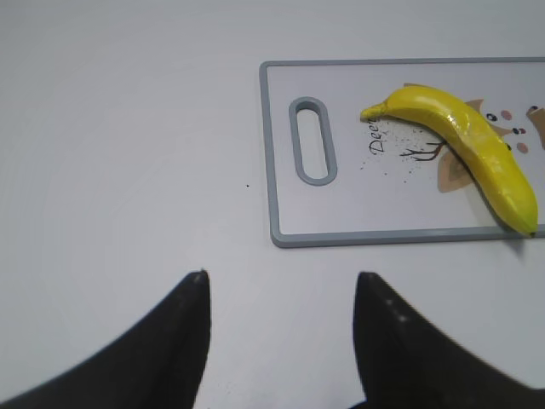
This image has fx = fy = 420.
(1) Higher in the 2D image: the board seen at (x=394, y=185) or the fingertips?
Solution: the board seen at (x=394, y=185)
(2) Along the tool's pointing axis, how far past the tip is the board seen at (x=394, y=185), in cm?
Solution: approx. 26.7 centimeters
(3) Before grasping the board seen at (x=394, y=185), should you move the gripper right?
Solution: yes
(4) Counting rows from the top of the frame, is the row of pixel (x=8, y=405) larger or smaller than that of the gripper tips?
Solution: larger
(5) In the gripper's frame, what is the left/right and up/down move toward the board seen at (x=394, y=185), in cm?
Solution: right: 10.8 centimeters / down: 5.9 centimeters
